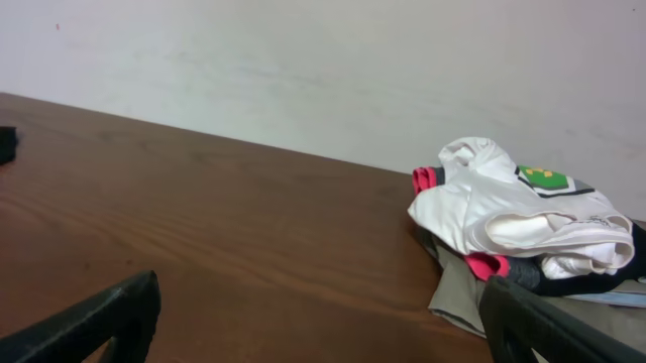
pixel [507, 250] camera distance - 29.6cm
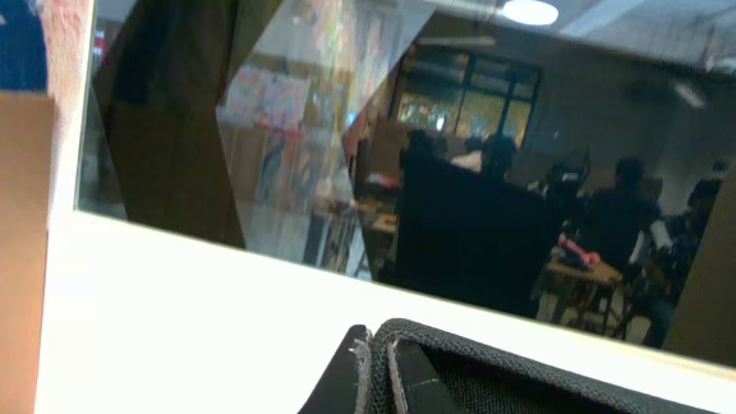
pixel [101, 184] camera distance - 69.0cm
